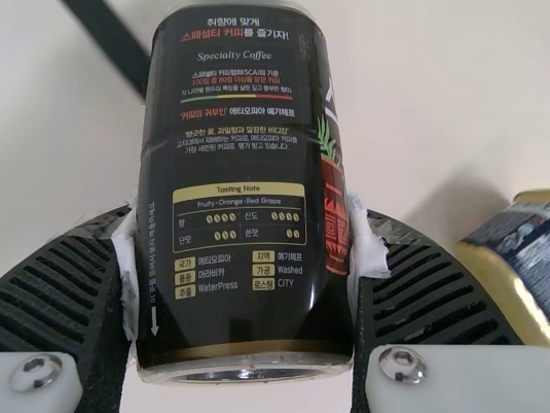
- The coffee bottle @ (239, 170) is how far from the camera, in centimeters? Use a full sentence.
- The coffee bottle @ (239, 170) sits 9.6 cm from the camera.
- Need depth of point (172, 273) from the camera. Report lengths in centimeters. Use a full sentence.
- The distance from the camera to point (172, 273) is 9.2 cm.
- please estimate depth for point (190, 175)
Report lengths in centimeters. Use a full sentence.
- The distance from the camera to point (190, 175) is 9.7 cm.
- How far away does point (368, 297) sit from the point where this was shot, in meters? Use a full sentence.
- The distance between the lens and point (368, 297) is 0.084 m.
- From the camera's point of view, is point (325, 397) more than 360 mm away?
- nope
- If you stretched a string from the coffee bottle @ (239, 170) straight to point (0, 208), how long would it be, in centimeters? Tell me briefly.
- Straight-line distance, the coffee bottle @ (239, 170) to point (0, 208): 17.1 cm.
